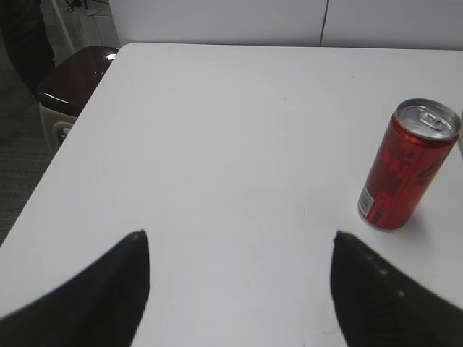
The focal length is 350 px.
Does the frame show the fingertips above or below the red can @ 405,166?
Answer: Below
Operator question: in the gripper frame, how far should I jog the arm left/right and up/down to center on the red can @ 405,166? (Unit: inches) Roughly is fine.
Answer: Right: 6 inches, down: 2 inches
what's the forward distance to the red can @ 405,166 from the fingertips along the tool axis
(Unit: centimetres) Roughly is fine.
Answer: 21 centimetres
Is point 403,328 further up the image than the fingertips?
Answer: No
